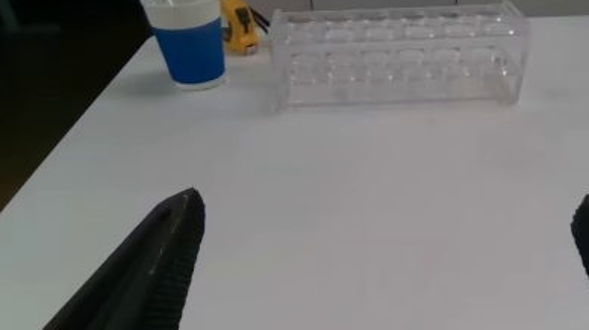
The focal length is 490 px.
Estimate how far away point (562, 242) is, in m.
0.325
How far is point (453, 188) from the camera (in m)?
0.374
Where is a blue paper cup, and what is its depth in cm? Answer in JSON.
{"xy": [185, 21], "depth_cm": 47.4}
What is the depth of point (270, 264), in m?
0.320
